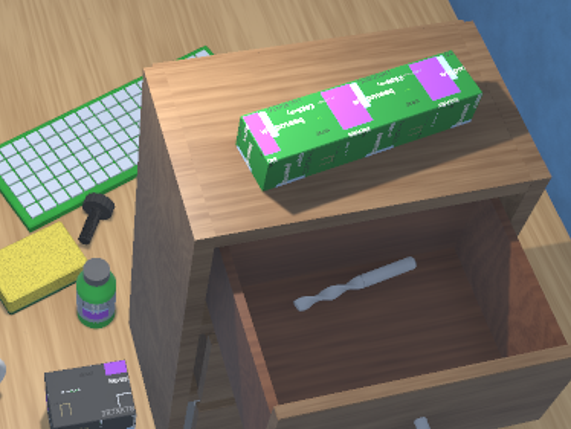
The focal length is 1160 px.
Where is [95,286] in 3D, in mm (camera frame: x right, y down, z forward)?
(-211, 80, 1278)

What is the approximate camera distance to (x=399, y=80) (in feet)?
3.15

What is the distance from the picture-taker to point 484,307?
1.06 metres

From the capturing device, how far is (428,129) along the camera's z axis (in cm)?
97.2

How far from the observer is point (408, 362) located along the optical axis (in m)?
1.02

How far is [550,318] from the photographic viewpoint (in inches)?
37.43

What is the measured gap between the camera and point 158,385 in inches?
47.68

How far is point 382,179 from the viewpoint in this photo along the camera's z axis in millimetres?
951

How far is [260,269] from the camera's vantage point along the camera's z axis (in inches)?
40.34

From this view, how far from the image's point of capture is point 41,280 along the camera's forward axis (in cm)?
133.3
